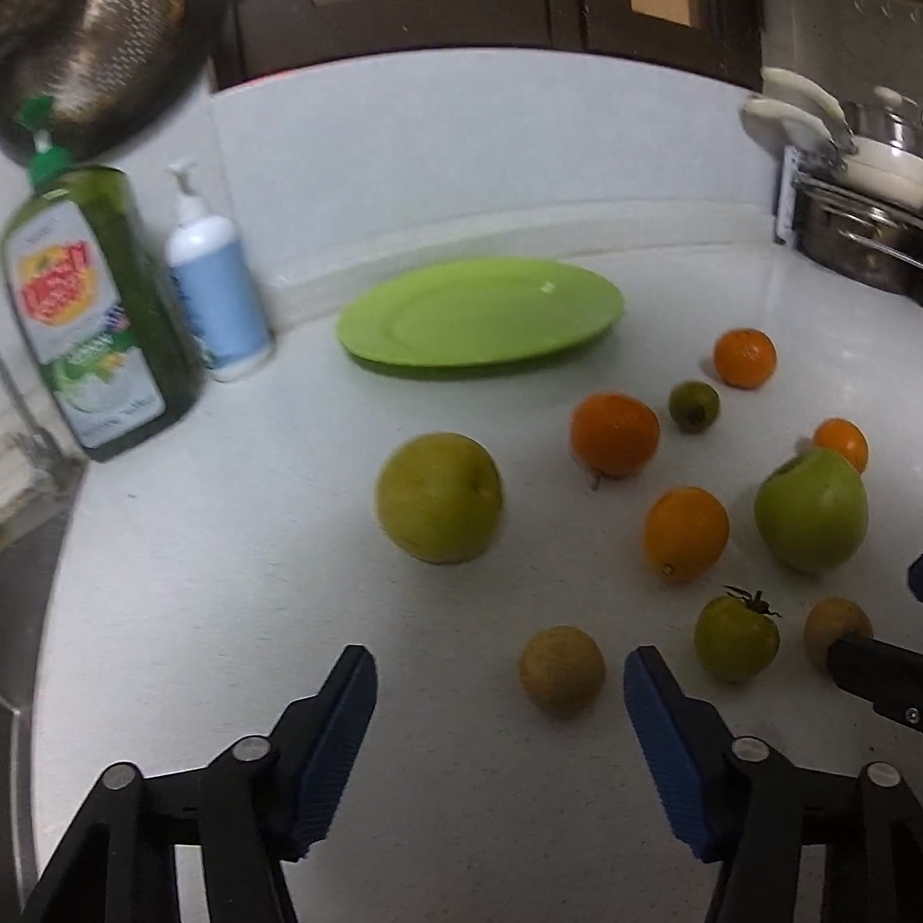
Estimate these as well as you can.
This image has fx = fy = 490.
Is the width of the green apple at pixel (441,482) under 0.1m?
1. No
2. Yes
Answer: 2
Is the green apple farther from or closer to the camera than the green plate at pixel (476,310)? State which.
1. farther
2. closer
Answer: 2
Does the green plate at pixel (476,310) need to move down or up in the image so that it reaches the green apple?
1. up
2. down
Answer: 2
